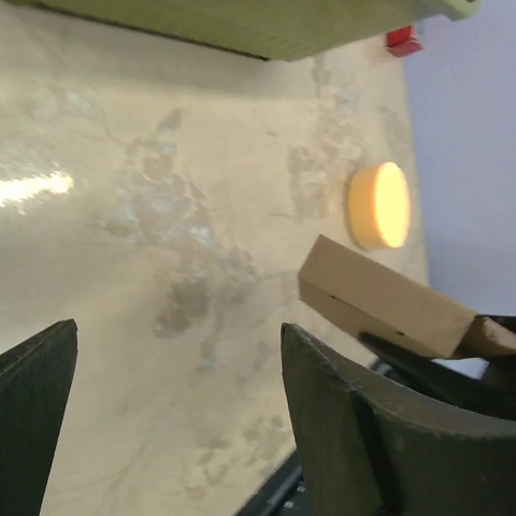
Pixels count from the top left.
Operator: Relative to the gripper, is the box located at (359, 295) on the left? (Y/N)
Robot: N
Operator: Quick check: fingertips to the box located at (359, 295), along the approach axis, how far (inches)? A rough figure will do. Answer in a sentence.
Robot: The forward offset of the box located at (359, 295) from the gripper's fingertips along the approach axis is 2 in.
